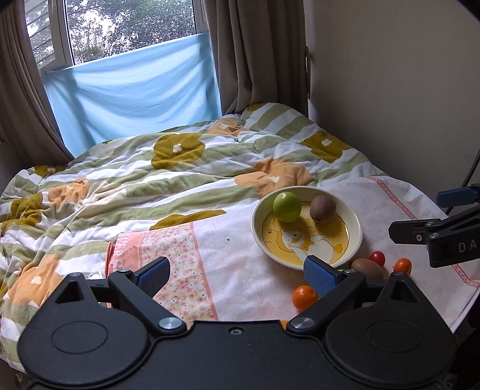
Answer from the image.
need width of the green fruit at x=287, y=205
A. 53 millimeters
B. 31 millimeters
A. 53 millimeters
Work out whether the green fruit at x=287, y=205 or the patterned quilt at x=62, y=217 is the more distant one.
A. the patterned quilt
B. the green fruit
A. the patterned quilt
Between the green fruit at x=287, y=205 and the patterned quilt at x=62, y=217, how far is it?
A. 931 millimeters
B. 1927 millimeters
A. 931 millimeters
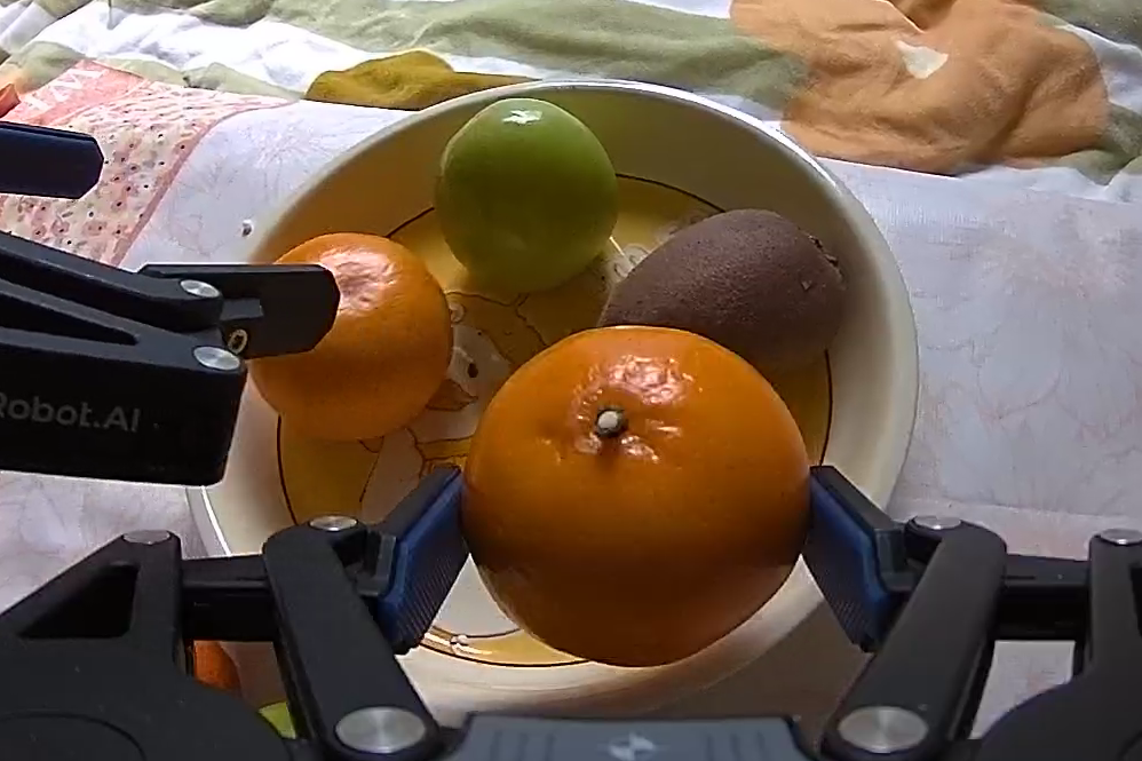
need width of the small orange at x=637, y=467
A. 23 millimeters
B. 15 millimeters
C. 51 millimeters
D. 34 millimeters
C. 51 millimeters
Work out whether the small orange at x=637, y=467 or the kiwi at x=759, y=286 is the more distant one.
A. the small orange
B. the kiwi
B. the kiwi
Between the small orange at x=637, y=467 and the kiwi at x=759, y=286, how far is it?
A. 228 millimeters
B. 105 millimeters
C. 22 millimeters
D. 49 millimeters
B. 105 millimeters
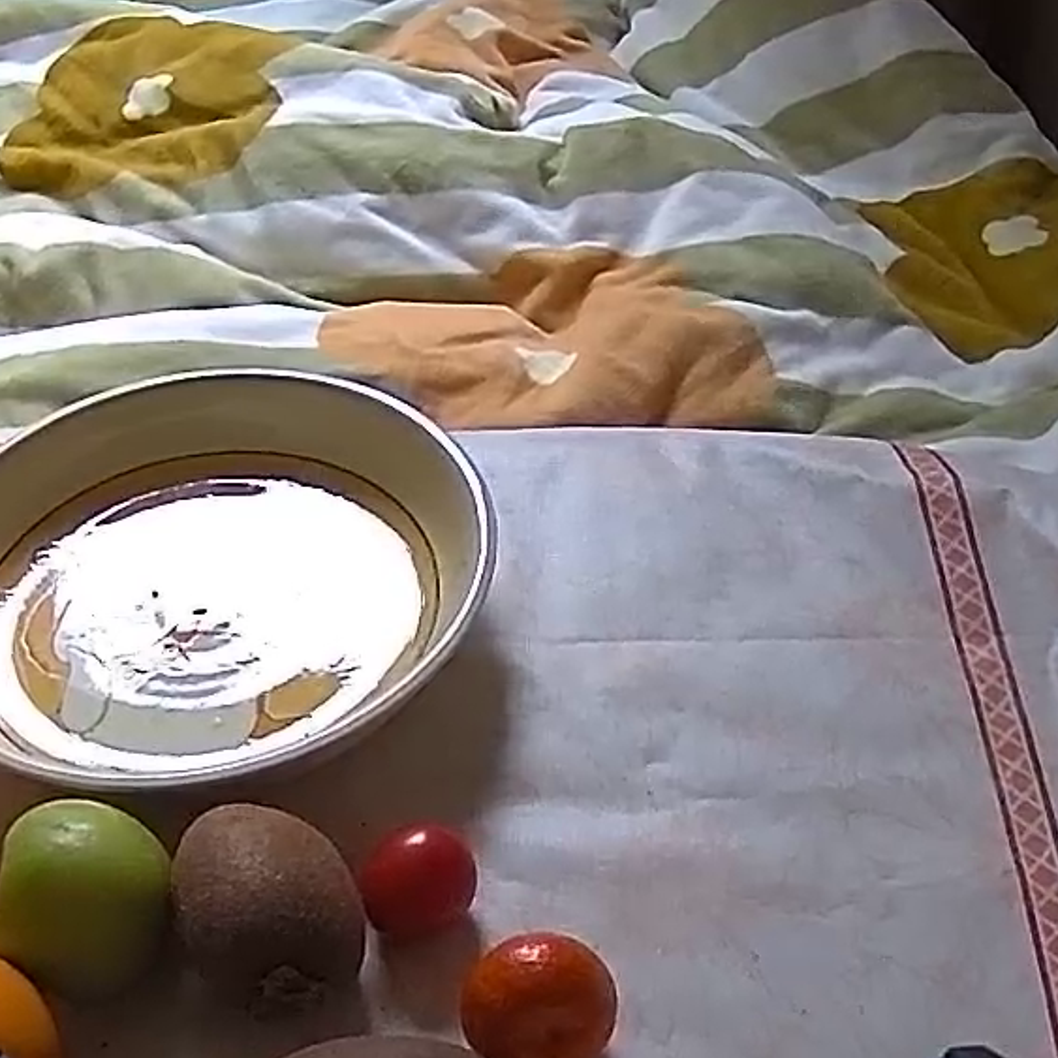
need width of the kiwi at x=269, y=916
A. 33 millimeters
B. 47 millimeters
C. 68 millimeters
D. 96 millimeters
B. 47 millimeters
